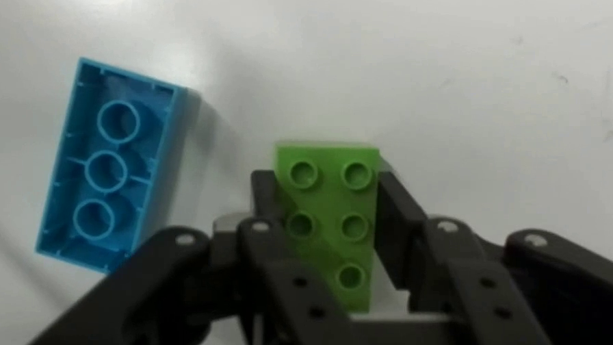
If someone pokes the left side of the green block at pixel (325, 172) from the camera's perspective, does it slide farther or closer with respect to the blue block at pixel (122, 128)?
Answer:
farther
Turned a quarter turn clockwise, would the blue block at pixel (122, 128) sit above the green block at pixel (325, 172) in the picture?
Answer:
yes
